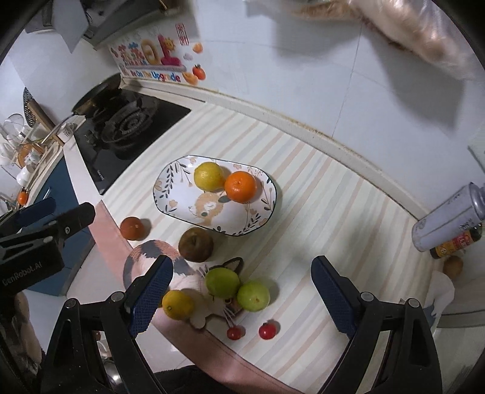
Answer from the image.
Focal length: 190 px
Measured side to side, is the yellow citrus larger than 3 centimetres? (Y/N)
Y
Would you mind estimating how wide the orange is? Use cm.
6.2 centimetres
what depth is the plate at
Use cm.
38.7 centimetres
